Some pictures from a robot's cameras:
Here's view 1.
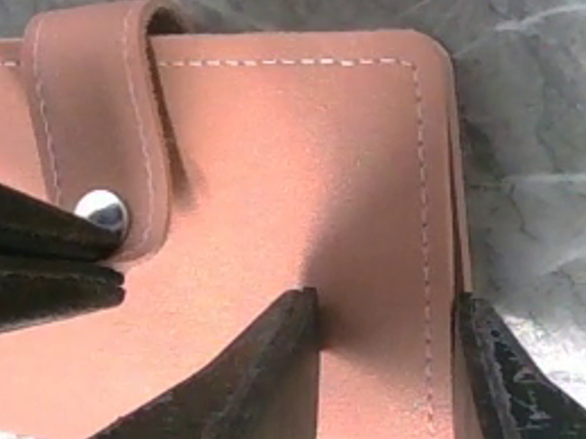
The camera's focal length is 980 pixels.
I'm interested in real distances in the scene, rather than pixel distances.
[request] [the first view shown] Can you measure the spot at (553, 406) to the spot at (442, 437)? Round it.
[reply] 2 in.
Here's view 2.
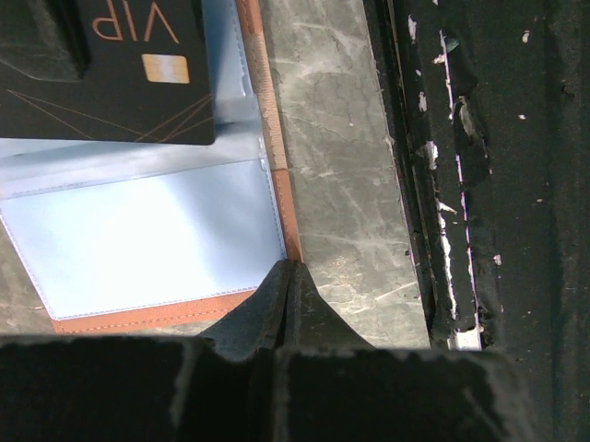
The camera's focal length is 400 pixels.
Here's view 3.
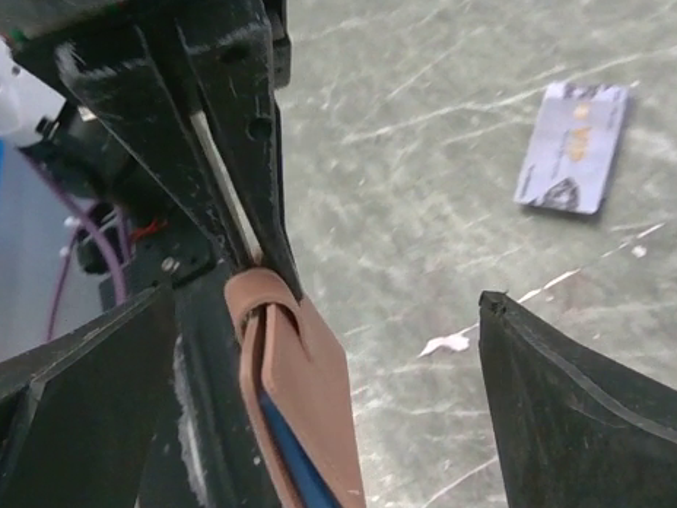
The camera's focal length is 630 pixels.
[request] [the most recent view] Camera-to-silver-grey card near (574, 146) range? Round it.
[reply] 17 in.
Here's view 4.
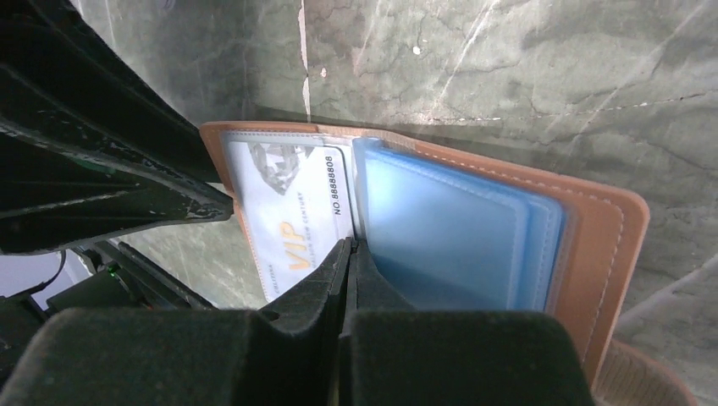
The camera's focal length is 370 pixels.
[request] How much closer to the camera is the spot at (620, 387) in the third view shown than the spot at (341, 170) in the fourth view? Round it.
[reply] 2 in.
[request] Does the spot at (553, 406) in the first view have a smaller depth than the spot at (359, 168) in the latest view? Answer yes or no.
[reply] Yes.
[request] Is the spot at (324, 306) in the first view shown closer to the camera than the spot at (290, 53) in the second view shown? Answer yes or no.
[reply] No.
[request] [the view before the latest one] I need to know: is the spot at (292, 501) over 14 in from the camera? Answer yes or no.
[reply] No.
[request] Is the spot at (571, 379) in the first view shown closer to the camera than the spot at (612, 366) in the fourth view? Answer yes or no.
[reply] No.
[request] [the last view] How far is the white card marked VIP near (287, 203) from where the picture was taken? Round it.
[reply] 6 in.
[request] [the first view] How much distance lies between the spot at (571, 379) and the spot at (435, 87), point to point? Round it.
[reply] 2 in.
